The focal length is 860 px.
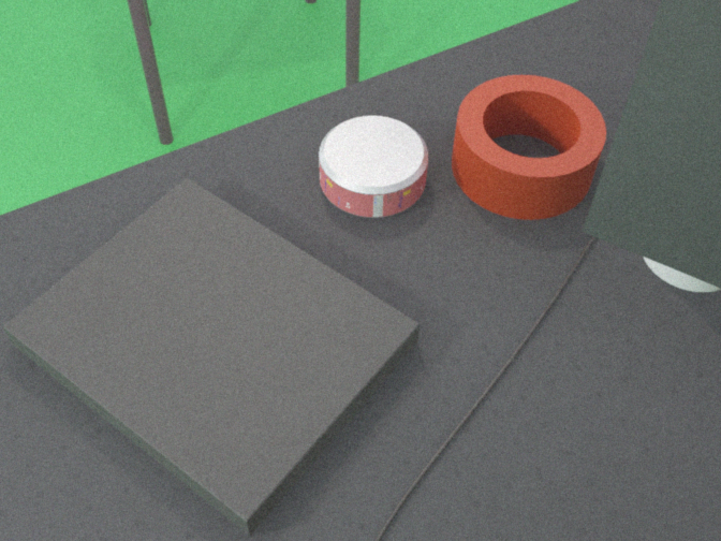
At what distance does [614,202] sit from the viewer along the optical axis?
0.449 meters

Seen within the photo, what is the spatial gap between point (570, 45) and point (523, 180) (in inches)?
9.08

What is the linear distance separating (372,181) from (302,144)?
101 millimetres

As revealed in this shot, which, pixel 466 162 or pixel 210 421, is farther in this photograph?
pixel 466 162

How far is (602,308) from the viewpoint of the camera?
2.038 feet

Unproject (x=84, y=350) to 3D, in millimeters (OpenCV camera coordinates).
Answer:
(-182, 53, 564)

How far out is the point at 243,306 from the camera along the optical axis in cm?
58.8

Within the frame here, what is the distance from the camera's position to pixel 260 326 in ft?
1.896

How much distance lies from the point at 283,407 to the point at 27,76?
151.4cm

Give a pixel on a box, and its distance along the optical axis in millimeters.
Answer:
[216,348], 567 millimeters

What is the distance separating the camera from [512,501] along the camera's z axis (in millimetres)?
531

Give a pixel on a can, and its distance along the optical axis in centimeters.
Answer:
[372,166], 65.5 centimeters

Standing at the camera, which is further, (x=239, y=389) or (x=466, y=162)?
(x=466, y=162)

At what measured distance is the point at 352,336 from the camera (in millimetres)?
574

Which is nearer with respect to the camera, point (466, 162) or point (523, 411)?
point (523, 411)

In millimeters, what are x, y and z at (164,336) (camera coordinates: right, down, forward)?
(-130, 44, 572)

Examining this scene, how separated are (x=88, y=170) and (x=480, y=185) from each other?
1170 mm

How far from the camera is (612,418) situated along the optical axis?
22.35 inches

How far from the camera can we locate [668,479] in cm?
54.2
